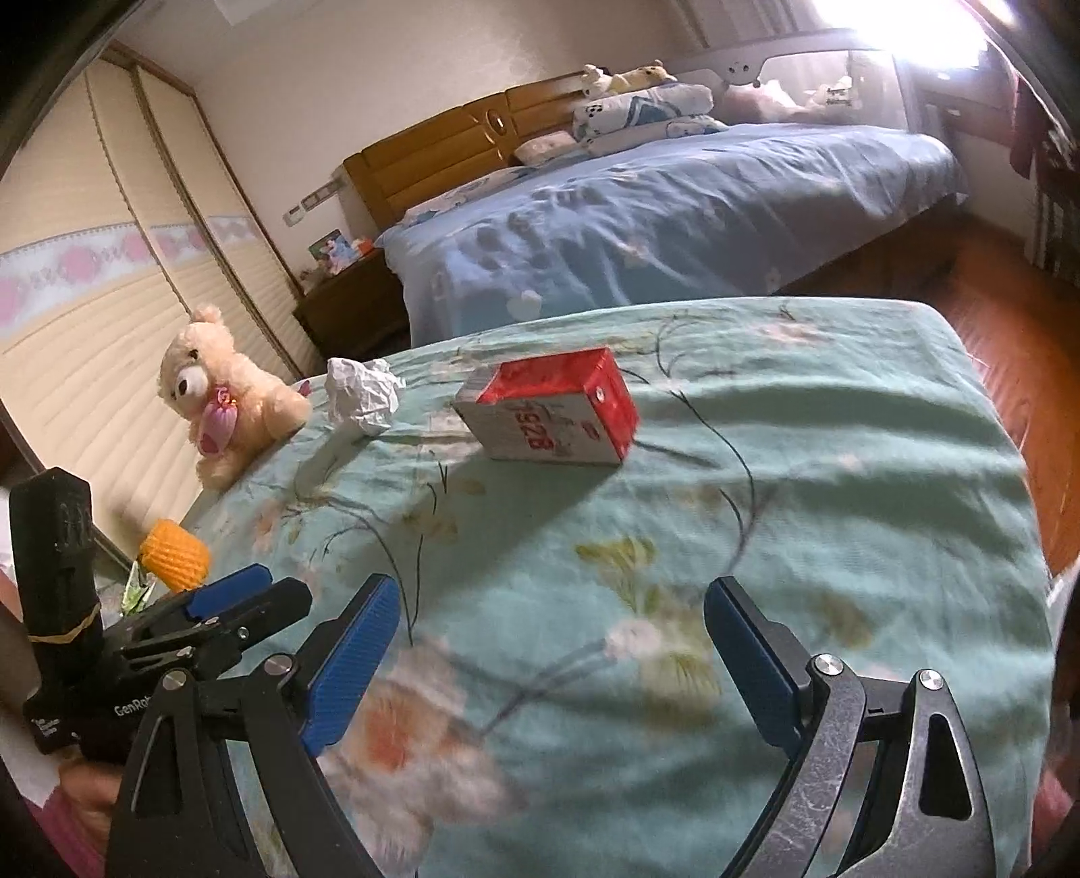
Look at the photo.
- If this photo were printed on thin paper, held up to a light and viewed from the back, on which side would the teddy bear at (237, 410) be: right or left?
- Right
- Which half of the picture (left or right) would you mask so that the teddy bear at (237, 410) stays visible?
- Right
